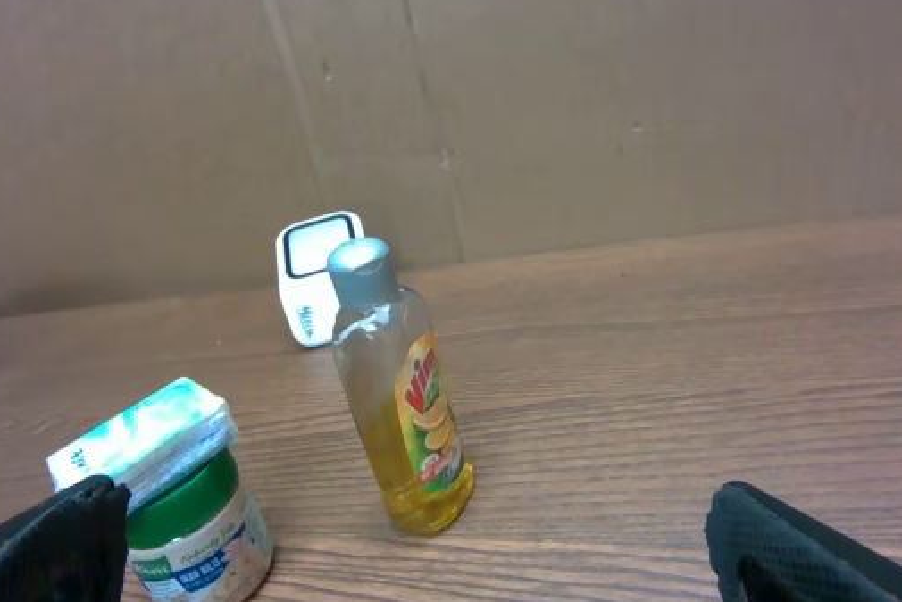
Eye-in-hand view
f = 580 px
> Should the end effector go left or right so it's aligned with the pale green packet?
Left.
> How far ahead of your fingertips is the pale green packet, counting only the way the gripper faces (m)?
About 0.147m.
